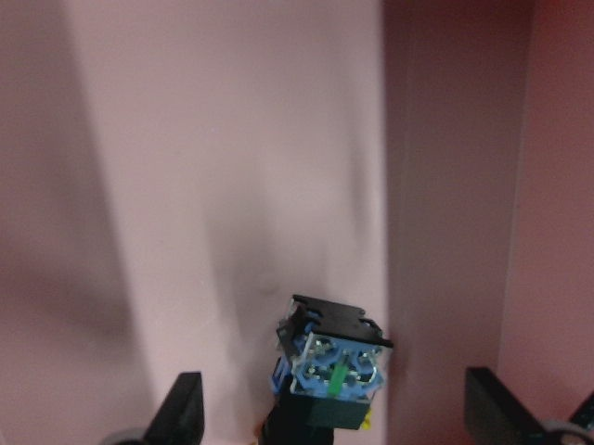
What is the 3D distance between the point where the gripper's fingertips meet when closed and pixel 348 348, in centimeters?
1.9

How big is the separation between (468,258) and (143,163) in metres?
0.135

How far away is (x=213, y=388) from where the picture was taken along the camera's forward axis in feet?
0.578

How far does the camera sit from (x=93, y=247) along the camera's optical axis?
0.148 meters

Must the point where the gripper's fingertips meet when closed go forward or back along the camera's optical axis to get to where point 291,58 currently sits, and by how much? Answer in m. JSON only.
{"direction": "back", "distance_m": 0.018}

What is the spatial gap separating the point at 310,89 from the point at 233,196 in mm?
45

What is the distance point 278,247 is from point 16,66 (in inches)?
3.97

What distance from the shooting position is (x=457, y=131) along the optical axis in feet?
0.535

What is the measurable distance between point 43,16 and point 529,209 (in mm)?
183

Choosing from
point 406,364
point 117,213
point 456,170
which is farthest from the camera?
point 406,364

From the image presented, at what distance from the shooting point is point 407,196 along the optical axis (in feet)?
0.550

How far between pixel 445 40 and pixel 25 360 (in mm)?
189

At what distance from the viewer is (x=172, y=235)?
0.152 meters

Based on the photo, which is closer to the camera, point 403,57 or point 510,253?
point 403,57

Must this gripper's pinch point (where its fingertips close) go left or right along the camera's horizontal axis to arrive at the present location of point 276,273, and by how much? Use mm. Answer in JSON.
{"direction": "left", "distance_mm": 21}

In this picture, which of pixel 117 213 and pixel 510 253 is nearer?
pixel 117 213

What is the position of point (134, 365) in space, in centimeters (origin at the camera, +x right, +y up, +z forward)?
(-6.3, -5.4, 16.5)

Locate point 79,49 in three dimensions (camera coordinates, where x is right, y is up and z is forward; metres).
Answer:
(-0.065, 0.052, 0.128)

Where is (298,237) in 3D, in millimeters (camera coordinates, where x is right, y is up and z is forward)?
(0, -5, 163)

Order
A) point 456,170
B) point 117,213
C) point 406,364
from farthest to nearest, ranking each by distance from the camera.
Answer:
point 406,364 > point 456,170 > point 117,213

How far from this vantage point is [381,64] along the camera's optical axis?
14.9cm

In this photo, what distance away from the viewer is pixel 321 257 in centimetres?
16.8

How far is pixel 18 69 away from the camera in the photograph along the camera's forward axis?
12.7 cm

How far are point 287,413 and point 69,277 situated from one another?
9.1cm

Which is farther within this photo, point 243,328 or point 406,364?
point 406,364

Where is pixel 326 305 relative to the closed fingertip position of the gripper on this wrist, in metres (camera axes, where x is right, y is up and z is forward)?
(-0.001, 0.026, 0.009)

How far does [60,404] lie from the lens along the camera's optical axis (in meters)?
0.164
